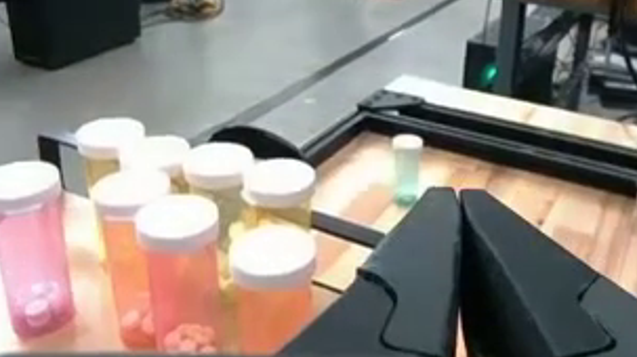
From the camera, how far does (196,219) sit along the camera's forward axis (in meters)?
0.236

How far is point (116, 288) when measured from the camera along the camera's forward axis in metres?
0.266

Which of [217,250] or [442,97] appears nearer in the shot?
[217,250]

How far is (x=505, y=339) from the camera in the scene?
0.076m

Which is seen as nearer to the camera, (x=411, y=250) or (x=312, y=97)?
(x=411, y=250)

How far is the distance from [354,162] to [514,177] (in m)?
0.165

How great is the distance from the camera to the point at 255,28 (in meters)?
3.845

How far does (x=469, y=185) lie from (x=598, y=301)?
614 mm

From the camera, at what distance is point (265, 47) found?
3.587 meters

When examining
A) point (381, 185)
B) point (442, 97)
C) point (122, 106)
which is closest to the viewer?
point (381, 185)

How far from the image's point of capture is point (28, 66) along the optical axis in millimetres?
3327

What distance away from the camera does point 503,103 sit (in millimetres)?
828

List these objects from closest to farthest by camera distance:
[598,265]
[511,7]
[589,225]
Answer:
[598,265] < [589,225] < [511,7]

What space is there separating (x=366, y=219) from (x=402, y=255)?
537 mm

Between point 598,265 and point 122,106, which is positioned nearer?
point 598,265

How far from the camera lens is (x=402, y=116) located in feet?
2.542

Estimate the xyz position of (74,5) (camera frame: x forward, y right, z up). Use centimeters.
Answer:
(323.9, -111.7, 80.8)

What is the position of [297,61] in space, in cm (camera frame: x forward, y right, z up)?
(339.1, -9.7, 58.3)

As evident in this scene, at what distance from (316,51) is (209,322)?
3343 mm

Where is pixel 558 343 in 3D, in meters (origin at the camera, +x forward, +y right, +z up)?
(0.060, 0.021, -0.015)

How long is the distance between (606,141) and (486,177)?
0.152m

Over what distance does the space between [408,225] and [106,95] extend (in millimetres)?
3101

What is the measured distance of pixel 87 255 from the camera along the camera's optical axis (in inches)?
12.77
